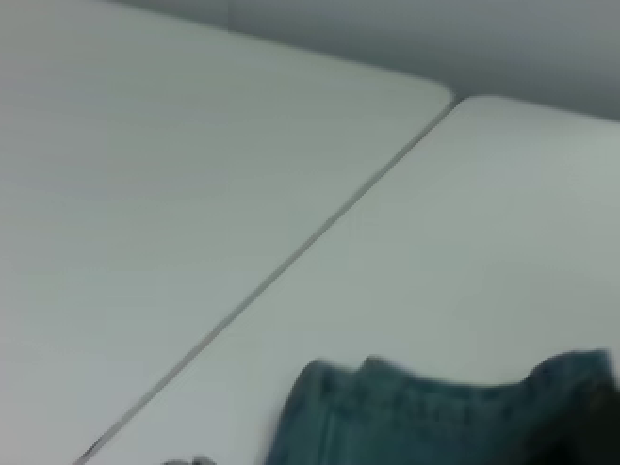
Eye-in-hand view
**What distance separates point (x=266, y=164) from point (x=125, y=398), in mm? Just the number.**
253

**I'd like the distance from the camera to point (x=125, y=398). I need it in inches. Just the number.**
23.1

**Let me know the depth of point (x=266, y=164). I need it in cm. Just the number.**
79.2

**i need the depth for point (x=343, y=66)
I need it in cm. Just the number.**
92.4

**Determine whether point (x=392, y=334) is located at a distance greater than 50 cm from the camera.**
yep

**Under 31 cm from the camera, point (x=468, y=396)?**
nope

